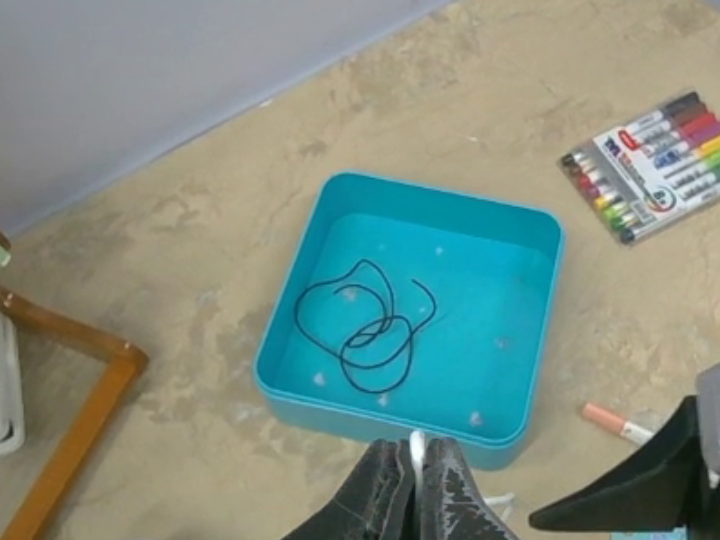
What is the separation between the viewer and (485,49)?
0.723 meters

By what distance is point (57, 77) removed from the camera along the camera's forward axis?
598 mm

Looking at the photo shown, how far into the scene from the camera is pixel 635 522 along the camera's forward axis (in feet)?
1.191

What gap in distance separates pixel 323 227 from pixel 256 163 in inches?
4.07

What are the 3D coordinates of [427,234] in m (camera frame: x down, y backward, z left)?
(-0.028, -0.626, -0.055)

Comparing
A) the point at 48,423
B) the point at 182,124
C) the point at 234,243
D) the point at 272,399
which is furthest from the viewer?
the point at 182,124

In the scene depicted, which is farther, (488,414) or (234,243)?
(234,243)

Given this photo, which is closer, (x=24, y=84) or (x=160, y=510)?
(x=160, y=510)

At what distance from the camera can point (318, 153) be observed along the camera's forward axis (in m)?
0.680

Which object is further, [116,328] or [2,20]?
[116,328]

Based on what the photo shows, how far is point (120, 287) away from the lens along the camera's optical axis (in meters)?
0.632

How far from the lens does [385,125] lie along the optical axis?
0.689m

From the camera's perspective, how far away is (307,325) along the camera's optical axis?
1.949 ft

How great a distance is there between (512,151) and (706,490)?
0.400m

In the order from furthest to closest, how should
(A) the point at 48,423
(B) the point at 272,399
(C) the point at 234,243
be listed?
(C) the point at 234,243, (A) the point at 48,423, (B) the point at 272,399

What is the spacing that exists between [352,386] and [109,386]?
16.7 centimetres

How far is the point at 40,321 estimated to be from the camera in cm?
58.0

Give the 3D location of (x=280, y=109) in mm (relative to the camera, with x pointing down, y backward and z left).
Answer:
(-139, -709, 67)

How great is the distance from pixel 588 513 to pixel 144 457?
1.066 feet

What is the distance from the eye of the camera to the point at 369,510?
0.102 m

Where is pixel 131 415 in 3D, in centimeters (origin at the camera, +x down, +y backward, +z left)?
(10.5, -57.6, 16.1)

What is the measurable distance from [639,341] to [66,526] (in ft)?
1.391

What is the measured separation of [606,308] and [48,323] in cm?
40.7
